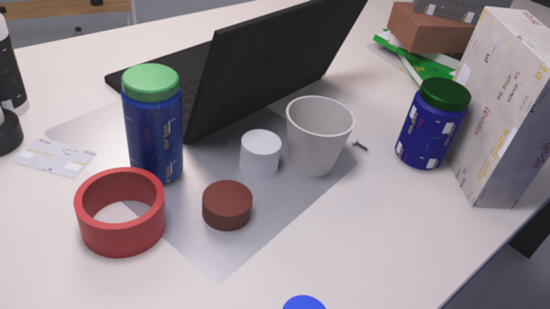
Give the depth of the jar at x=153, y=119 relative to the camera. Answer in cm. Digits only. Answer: 47.7
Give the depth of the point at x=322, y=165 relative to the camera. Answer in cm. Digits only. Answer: 57.8
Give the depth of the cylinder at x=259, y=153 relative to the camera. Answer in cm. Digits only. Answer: 55.5
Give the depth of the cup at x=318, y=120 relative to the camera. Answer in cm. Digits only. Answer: 61.6
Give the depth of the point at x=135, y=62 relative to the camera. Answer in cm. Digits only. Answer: 76.8
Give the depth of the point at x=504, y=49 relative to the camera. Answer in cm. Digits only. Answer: 53.4
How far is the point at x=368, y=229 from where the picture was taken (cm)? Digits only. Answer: 53.4
